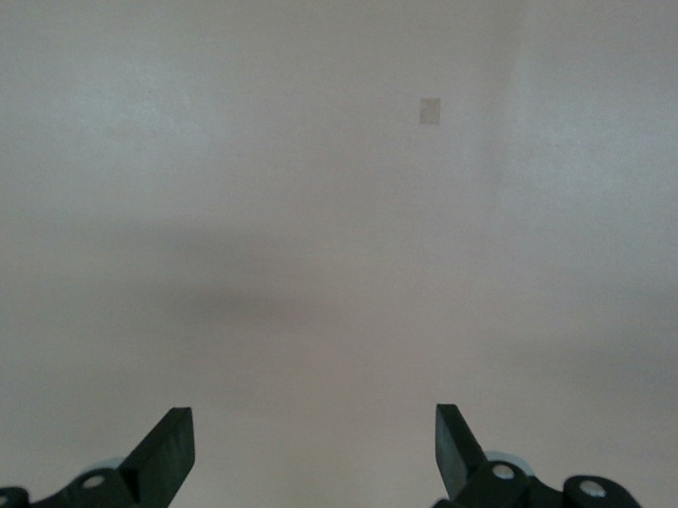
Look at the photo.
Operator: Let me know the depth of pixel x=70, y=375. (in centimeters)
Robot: ~57.3 cm
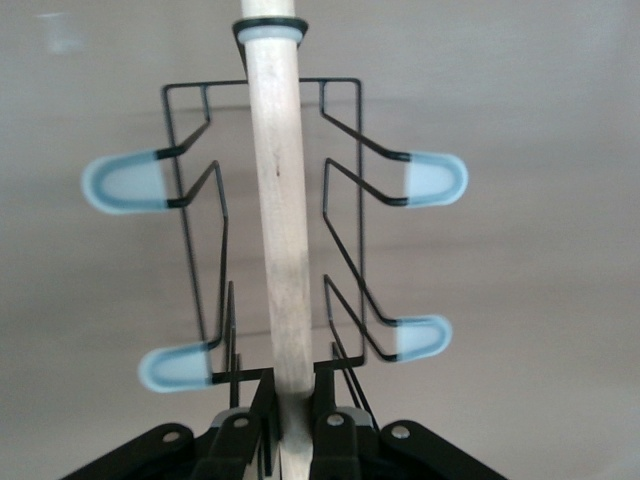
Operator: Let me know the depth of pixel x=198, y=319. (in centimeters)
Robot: ~41.4 cm
